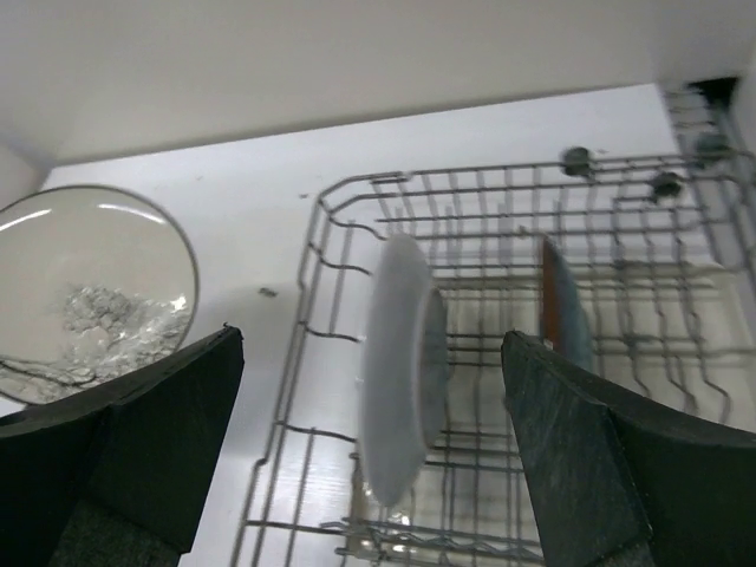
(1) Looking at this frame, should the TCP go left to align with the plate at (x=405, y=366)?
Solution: no
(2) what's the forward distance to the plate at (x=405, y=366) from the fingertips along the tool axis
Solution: 2.9 inches
